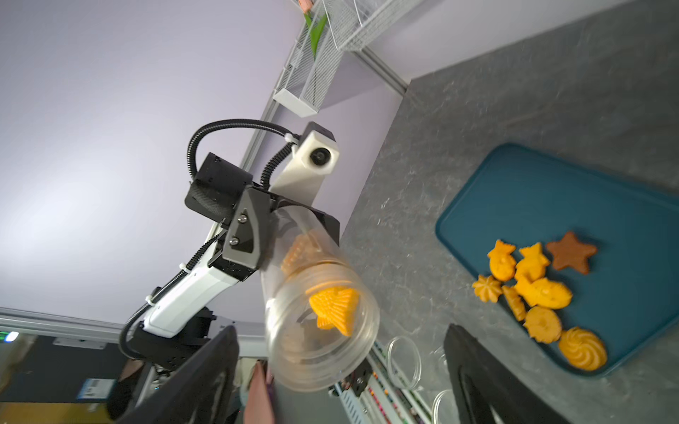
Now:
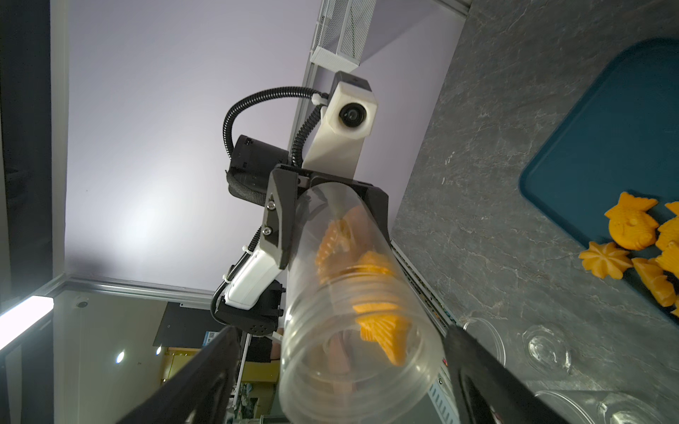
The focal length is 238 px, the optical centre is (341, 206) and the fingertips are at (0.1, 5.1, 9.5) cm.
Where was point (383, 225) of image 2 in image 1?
[337, 242]
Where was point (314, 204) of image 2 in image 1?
[283, 221]
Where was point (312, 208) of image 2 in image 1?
[282, 224]
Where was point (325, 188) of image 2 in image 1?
[290, 209]
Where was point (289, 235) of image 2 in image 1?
[265, 241]
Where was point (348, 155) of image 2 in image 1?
[311, 186]
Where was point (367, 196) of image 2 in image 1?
[324, 220]
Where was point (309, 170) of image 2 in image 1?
[275, 194]
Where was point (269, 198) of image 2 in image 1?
[241, 212]
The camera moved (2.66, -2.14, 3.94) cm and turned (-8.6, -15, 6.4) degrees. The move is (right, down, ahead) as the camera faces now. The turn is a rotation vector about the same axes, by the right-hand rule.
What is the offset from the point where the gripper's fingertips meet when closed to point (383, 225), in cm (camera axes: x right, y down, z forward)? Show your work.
In image 1: (337, 242)
Lens distortion: small, but non-square pixels can throw off triangulation
Estimated depth ≈ 19.5 cm
Right of the camera = (x - centre x) * depth / focal length = (383 - 341) * 19.5 / 238 = 3.4 cm
Down from the camera = (y - centre y) * depth / focal length = (225 - 206) * 19.5 / 238 = 1.6 cm
Offset = (right, down, depth) - fingertips = (3.4, 1.6, 19.5) - (0.1, 5.1, 9.5) = (3.3, -3.5, 10.0) cm
If I closed now, would that point be between the fingertips? no
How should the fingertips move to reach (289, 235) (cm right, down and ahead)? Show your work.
In image 1: (265, 241)
Lens distortion: small
Corrected for the turn = (265, 241) rotated by (8.6, 15, -6.4) degrees = (332, 209)
Disparity in x = 332 - 289 = 43 px
Pixels from centre = 332 - 341 = -9 px
Depth = (focal length * move right - pixels from centre * move ahead) / disparity = (238 * 2.66 - (-9) * 3.94) / 43 = (633.08 - (-35.46)) / 43 = 668.54 / 43 = 15.5 cm
Right of the camera = (x - centre x) * depth / focal length = (289 - 341) * 15.5 / 238 = -3.4 cm
Down from the camera = (y - centre y) * depth / focal length = (235 - 206) * 15.5 / 238 = 1.9 cm
Offset = (right, down, depth) - fingertips = (-3.4, 1.9, 15.5) - (0.1, 5.1, 9.5) = (-3.5, -3.2, 6.0) cm
If I closed now, would that point be between the fingertips? no
